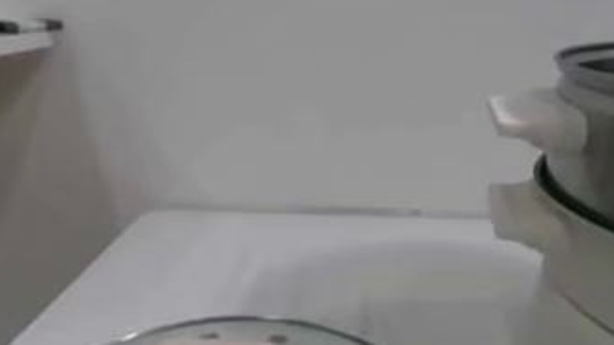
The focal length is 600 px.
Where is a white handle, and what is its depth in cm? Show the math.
Pixel: (532, 118)
Edges: (493, 121), (585, 121)
Span in pixels = 585 - 493 = 92 px
Actual span ~ 4.6 cm
Depth = focal length * actual span / span in pixels = 600 * 4.6 / 92 = 30.0 cm
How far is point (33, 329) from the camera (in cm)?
49.6
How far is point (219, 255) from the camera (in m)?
0.62
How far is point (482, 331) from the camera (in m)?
0.49
